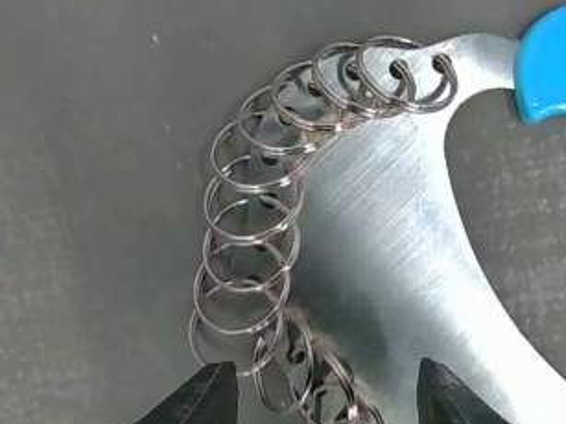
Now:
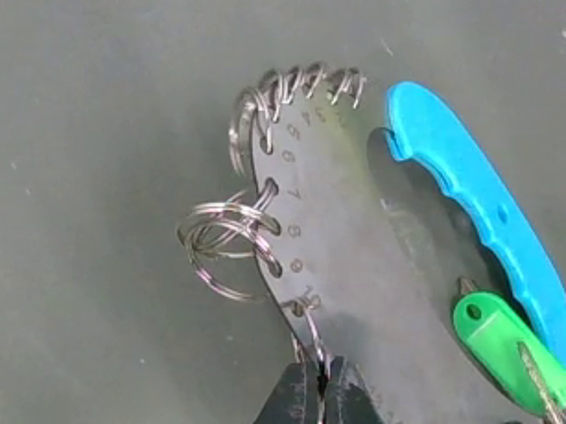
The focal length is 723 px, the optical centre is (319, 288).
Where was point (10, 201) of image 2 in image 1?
[155, 174]
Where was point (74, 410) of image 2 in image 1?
out of view
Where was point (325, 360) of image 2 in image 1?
moved
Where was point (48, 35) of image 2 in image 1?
out of view
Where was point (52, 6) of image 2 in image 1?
out of view
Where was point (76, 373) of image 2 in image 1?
hidden
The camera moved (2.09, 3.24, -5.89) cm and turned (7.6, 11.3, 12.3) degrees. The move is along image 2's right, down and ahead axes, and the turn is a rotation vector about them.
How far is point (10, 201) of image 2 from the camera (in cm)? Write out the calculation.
Same point in image 1: (155, 174)
Lens distortion: small
Without the rotation = (155, 174) rotated by (-7.6, -11.3, -12.3) degrees = (-13, 321)
Disparity in y = 321 - 201 = 120 px
Pixels from centre = 321 - 288 = 33 px
Depth = (focal length · move down - pixels from centre · move ahead) / disparity = (723 · 3.24 - 33 · (-5.89)) / 120 = (2342.52 - (-194.37)) / 120 = 2536.89 / 120 = 21.1 cm
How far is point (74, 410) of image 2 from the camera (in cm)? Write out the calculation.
Same point in image 1: out of view, so can't triangulate
Depth ≈ 21.6 cm
